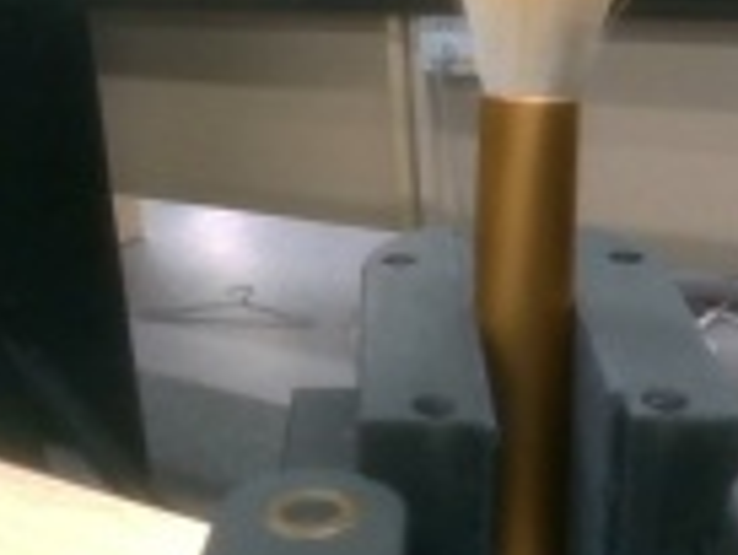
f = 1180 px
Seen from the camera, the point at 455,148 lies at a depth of one hundred sixty-three centimetres.
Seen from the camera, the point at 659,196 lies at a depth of one hundred fifty-two centimetres.
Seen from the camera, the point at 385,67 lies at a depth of one hundred sixty-four centimetres.
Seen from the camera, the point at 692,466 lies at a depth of eight centimetres.
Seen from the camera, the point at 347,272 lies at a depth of two hundred forty-five centimetres.
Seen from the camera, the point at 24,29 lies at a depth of one hundred thirty-four centimetres.
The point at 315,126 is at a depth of one hundred seventy-four centimetres.
